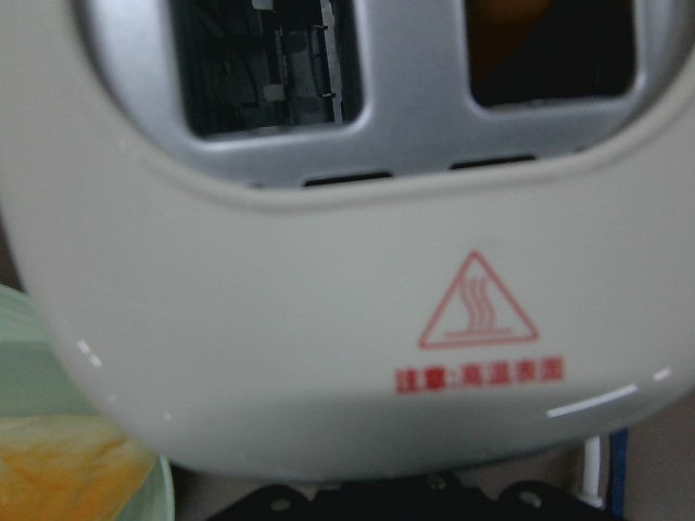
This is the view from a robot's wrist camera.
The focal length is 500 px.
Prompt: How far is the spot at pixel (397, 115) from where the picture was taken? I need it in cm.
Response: 7.5 centimetres

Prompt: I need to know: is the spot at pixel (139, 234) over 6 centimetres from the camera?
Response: yes

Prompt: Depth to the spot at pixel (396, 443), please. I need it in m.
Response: 0.078 metres

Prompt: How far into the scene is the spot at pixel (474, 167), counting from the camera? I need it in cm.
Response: 7.5 centimetres

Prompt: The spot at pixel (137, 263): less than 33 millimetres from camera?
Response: no

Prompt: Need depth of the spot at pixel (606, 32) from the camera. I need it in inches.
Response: 3.1 inches

